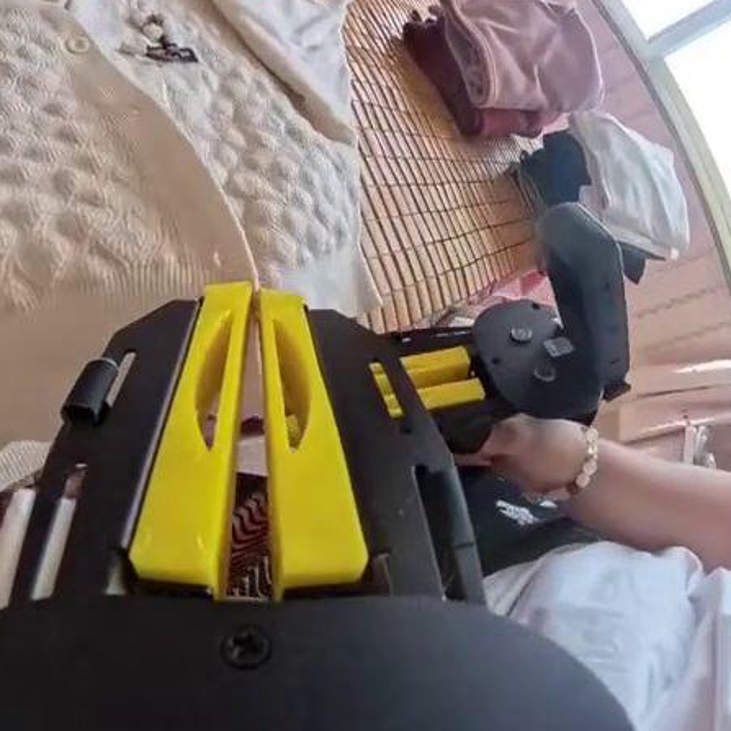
The real-world distance between the point at (18, 152) and the point at (329, 77) is approximately 40cm.
The range offset of the point at (329, 77) beyond the point at (79, 540) is 43cm.
The depth of the point at (147, 134) is 28cm.
